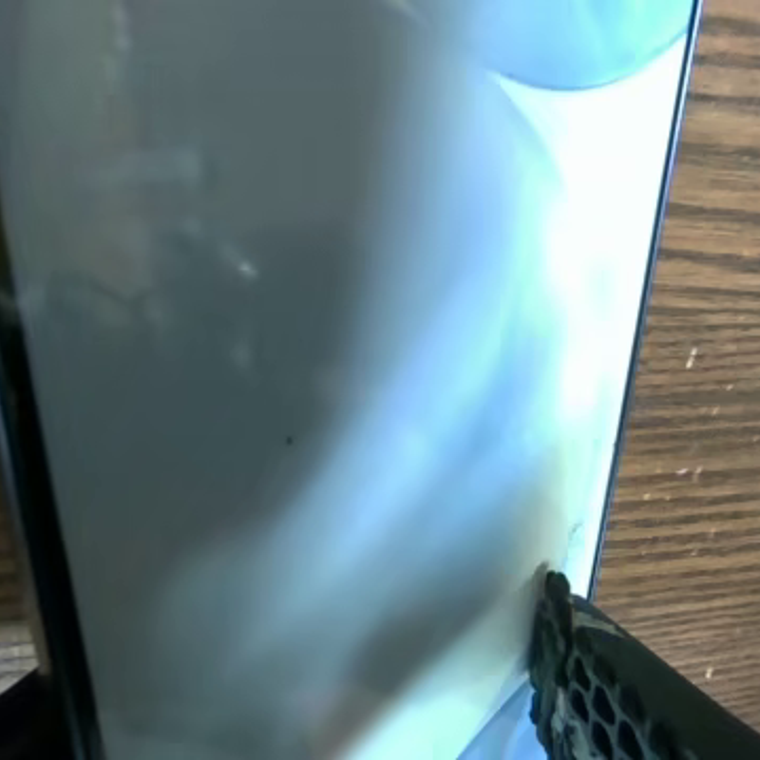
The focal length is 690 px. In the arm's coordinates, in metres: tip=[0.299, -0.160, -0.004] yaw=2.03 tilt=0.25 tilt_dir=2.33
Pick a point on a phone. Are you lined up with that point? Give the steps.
Phone: pixel (307, 201)
Where the gripper would land: (358, 622)
Error right in the picture ≈ -0.006 m
Error up in the picture ≈ 0.058 m
Picture right, in the arm's axes = (cos(yaw), sin(yaw)) = (cos(2.03), sin(2.03)) = (-0.443, 0.896)
Picture up, in the arm's axes = (-sin(yaw), cos(yaw)) = (-0.896, -0.443)
Move = error right × picture right + error up × picture up = -0.006 × (-0.443, 0.896) + 0.058 × (-0.896, -0.443) = (-0.049, -0.031) m
Target = tip + move = (0.299, -0.160) + (-0.049, -0.031) = (0.250, -0.191) m
Length of the move = √((-0.049)² + (-0.031)²) = 0.058 m
Lined up (within 0.02 m)? 0.058 ≥ 0.02, so no
